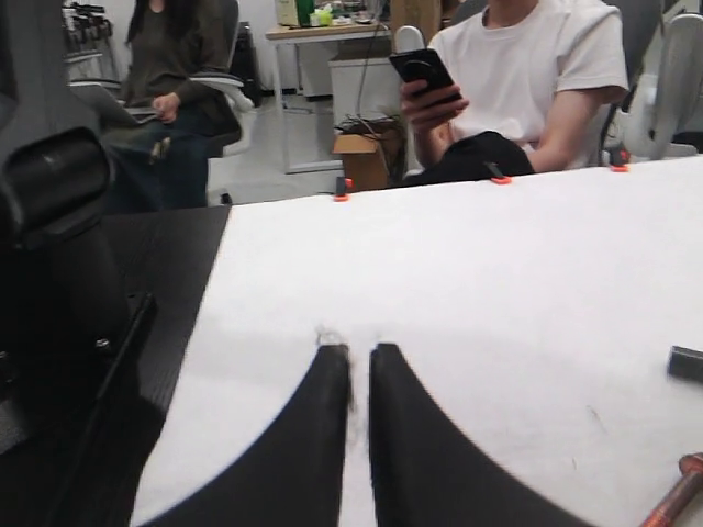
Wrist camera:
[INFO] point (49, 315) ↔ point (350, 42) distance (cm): 280.1
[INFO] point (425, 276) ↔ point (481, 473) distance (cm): 39.3
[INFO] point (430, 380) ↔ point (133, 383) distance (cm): 19.7
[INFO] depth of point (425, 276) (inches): 18.2
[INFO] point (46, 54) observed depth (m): 0.328
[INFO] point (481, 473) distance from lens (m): 0.072
